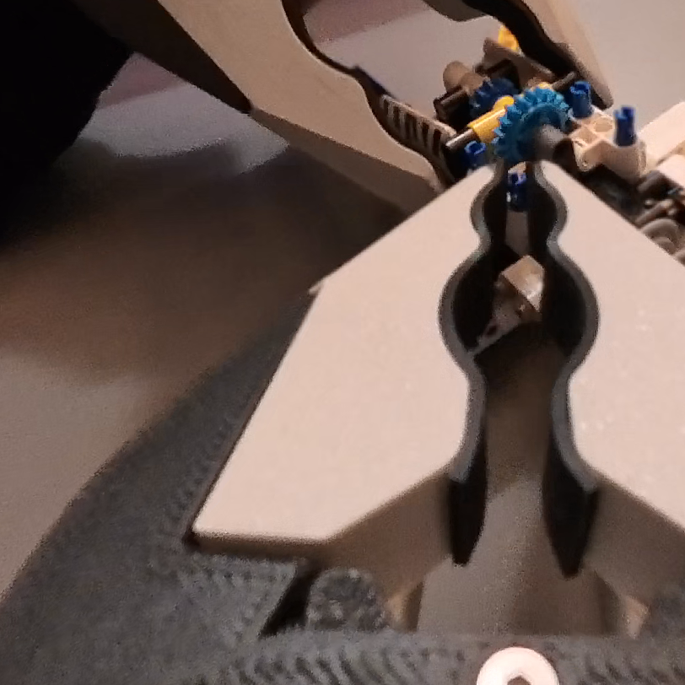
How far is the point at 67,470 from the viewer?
0.811 feet

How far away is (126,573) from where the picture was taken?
0.073m

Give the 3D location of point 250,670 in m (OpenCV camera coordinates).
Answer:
(-0.005, 0.023, 0.060)

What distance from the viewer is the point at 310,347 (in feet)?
0.297

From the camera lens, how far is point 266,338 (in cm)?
9.4

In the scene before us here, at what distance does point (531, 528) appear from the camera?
17.3 cm

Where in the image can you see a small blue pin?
[515,190]

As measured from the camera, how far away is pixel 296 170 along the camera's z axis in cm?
28.1

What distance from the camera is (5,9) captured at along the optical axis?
0.256 meters

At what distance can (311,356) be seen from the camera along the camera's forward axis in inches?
3.54
